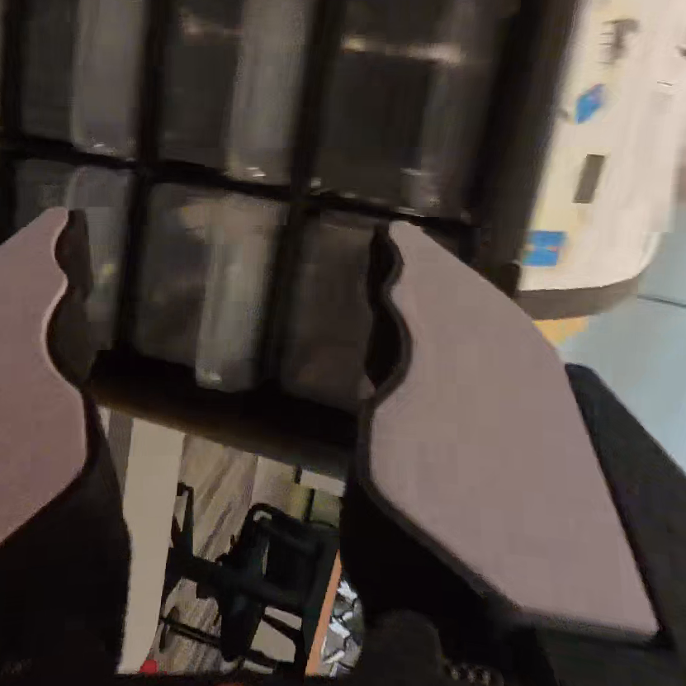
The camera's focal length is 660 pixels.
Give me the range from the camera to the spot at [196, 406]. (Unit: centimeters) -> 18.7
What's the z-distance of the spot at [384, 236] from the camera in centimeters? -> 11.9
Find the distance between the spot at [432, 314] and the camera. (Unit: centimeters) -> 10.2
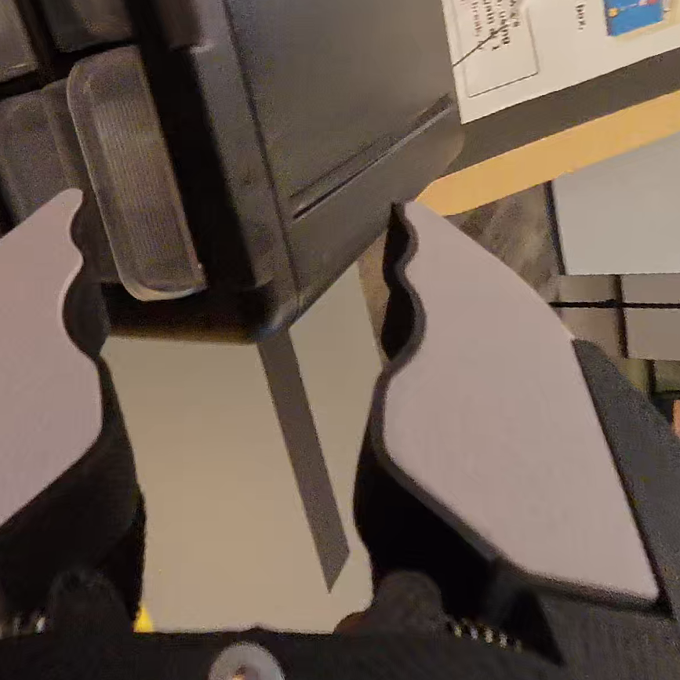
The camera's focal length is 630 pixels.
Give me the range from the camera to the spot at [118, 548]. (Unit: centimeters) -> 36.2
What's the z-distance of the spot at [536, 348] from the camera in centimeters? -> 9.4
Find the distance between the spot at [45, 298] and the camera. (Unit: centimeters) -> 8.9
